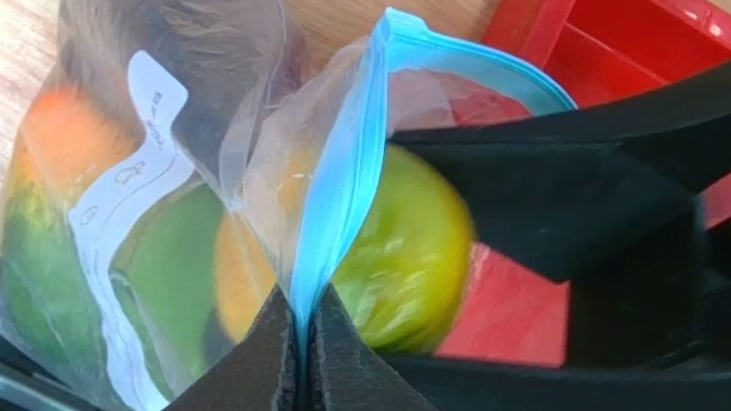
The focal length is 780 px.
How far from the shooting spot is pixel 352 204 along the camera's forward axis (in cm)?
13.7

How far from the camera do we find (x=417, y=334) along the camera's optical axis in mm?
175

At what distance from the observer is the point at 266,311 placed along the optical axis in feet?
0.408

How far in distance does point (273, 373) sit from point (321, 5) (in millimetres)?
298

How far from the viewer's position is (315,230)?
0.132m

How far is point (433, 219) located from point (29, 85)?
23.5cm

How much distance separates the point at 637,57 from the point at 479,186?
0.241 meters

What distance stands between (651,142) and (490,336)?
24.1 cm

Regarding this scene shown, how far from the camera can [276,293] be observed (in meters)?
0.135

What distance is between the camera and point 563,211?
213mm

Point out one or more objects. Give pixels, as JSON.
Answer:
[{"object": "open bag", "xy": [146, 100]}]

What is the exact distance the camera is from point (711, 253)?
19.9 centimetres

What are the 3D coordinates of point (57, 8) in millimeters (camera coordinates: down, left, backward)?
(-87, 136, -330)

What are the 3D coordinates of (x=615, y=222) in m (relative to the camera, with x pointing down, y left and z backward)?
(0.004, -0.067, -0.213)

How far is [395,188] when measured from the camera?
181mm

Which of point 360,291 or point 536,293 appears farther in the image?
point 536,293

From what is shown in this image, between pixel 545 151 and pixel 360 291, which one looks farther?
pixel 545 151

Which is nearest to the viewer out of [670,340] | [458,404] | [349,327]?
[349,327]
